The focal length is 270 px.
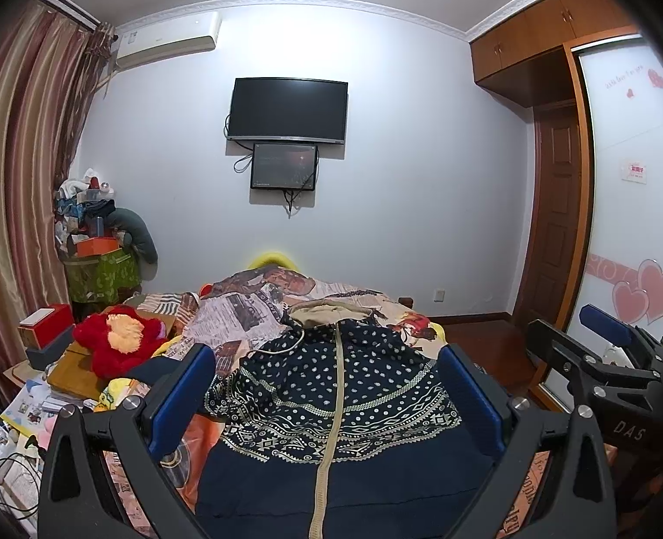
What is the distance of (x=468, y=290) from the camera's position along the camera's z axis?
206.0 cm

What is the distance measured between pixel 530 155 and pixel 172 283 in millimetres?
3169

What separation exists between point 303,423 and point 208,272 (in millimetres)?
1534

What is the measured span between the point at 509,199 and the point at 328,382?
2.232 metres

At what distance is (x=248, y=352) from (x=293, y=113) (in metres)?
1.455

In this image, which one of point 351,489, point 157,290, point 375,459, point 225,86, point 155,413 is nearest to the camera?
point 155,413

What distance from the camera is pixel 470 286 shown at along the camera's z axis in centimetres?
205.3

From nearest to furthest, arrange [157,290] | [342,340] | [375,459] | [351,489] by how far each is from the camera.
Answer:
[351,489] → [375,459] → [342,340] → [157,290]

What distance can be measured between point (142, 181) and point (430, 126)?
2079 mm

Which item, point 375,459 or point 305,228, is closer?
point 375,459

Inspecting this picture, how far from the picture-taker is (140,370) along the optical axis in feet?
1.430

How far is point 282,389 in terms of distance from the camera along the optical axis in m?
0.511

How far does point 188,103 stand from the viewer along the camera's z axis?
1.365 metres

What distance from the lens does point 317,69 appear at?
1.440 meters

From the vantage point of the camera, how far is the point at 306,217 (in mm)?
1708

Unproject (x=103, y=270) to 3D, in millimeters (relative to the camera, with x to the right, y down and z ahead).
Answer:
(-1326, 3, 1135)

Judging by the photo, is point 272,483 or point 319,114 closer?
point 272,483

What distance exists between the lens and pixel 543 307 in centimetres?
171.3

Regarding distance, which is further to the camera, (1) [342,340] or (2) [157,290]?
(2) [157,290]

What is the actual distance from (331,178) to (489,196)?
1309 mm

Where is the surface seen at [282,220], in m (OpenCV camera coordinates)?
(-0.312, -0.318, 1.690)

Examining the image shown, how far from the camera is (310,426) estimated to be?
39.6 centimetres

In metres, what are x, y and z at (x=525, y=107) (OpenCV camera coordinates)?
(1.820, -1.509, 1.650)
